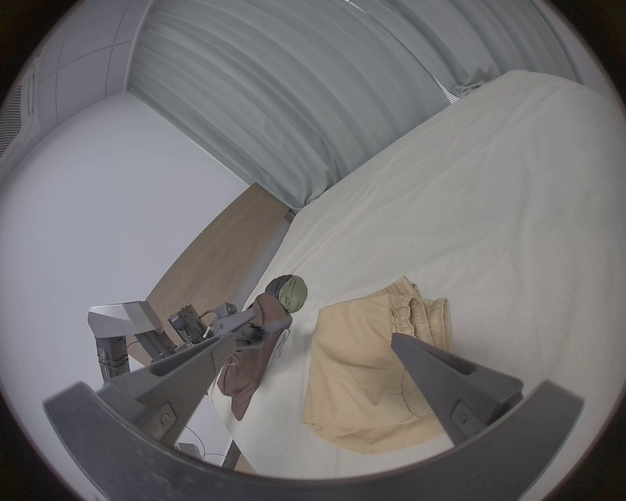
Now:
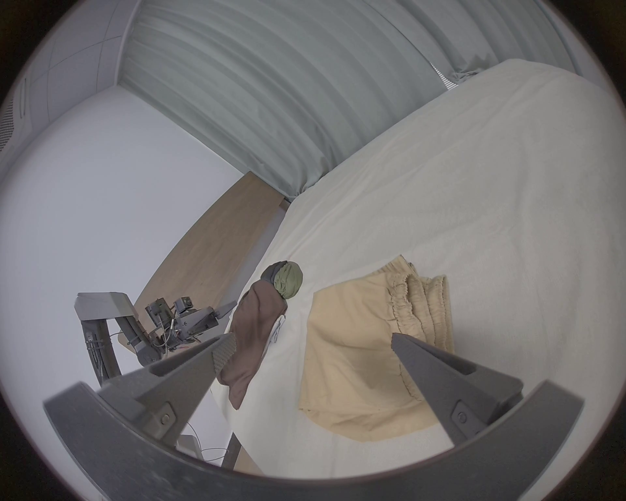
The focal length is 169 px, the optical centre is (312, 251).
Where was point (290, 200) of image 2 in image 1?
[294, 212]
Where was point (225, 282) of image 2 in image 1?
[229, 293]
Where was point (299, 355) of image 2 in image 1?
[304, 370]
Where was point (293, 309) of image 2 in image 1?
[298, 324]
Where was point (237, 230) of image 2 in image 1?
[242, 241]
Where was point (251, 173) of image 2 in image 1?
[257, 185]
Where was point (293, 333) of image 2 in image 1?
[297, 348]
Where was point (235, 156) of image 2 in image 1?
[241, 167]
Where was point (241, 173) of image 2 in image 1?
[246, 184]
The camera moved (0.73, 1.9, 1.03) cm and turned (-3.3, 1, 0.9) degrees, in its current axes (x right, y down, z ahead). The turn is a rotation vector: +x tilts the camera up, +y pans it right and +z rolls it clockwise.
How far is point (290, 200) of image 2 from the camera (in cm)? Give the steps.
In image 1: (294, 212)
Lens distortion: small
Without the rotation = (294, 212) rotated by (3.3, -1, -0.9) degrees = (290, 202)
Shift in y = 202 − 200 = 2 px, too small to triangulate
Estimated depth ≈ 146.9 cm
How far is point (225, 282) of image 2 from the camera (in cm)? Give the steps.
In image 1: (229, 293)
Lens distortion: small
Without the rotation = (229, 293) rotated by (3.3, -1, -0.9) degrees = (227, 284)
Shift in x = 227 − 225 = 2 px, too small to triangulate
Estimated depth ≈ 93.2 cm
